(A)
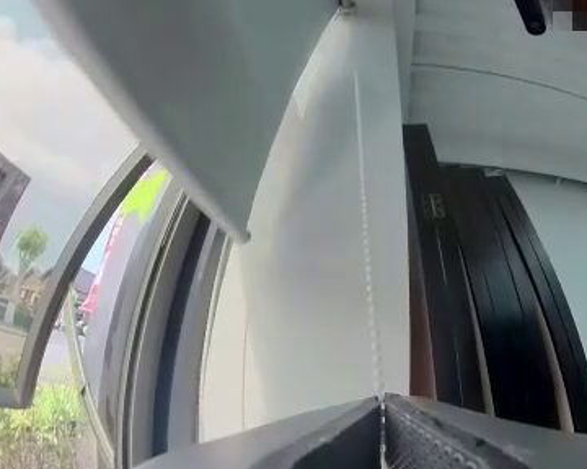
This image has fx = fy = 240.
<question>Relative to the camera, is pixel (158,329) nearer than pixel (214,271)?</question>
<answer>yep</answer>
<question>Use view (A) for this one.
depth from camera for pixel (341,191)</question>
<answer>Pixel (341,191) sits about 35.6 centimeters away.</answer>
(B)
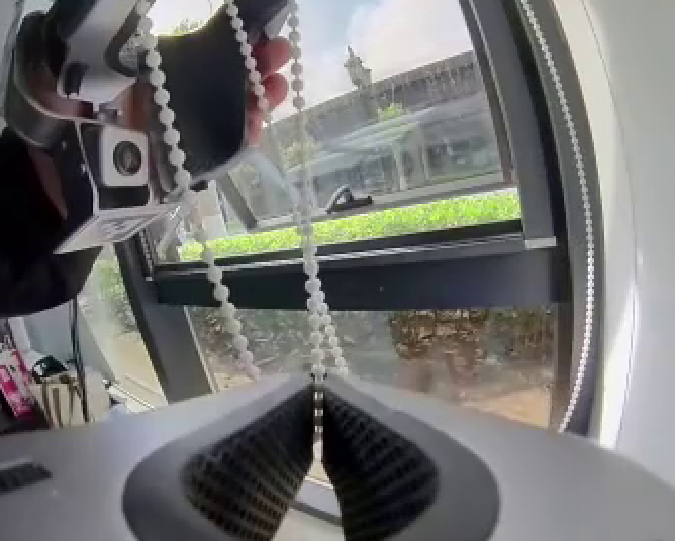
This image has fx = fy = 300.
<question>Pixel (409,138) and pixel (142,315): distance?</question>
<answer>Approximately 81.0 centimeters.</answer>
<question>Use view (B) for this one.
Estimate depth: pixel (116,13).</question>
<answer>Close to 8.0 centimeters.</answer>
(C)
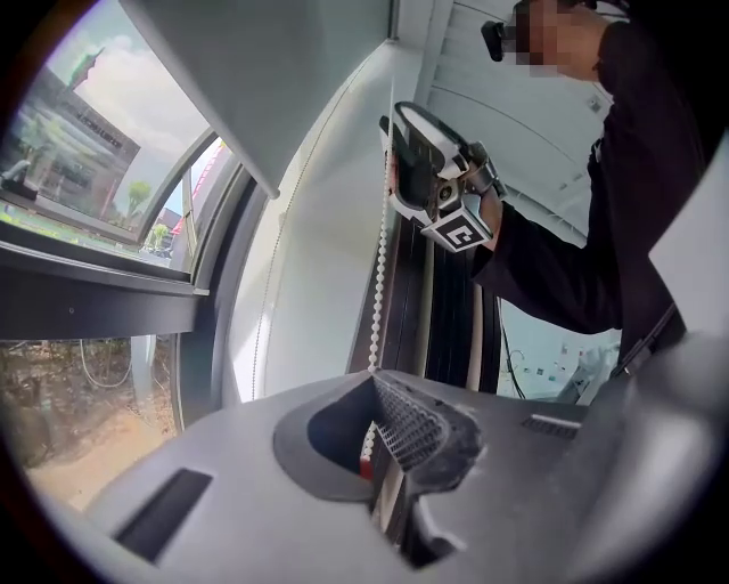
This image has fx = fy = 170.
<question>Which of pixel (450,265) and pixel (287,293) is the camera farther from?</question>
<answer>pixel (450,265)</answer>
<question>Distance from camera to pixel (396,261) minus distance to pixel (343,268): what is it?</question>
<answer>Pixel (396,261) sits 5.5 centimeters further back.</answer>
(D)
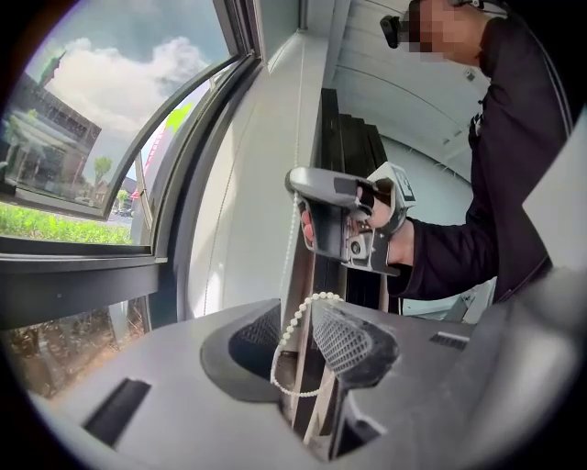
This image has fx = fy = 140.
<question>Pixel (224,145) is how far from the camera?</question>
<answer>Somewhere near 30.5 centimeters.</answer>
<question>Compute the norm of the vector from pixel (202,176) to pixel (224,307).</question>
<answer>It comes to 30.8 centimeters.</answer>
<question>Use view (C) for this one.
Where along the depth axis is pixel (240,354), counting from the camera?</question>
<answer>Its depth is about 27.3 centimeters.</answer>
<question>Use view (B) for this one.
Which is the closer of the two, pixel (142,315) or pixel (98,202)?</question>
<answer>It looks like pixel (98,202) is nearer.</answer>
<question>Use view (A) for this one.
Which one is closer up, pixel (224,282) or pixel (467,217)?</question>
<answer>That's pixel (224,282).</answer>
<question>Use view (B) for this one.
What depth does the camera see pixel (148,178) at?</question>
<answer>Somewhere near 15.1 centimeters.</answer>
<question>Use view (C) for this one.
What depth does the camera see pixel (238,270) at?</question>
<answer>I'd estimate 28.4 centimeters.</answer>
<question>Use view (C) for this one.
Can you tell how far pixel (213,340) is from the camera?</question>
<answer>About 24.9 centimeters.</answer>
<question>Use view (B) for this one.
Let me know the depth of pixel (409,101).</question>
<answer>The camera is 58.1 centimeters from pixel (409,101).</answer>
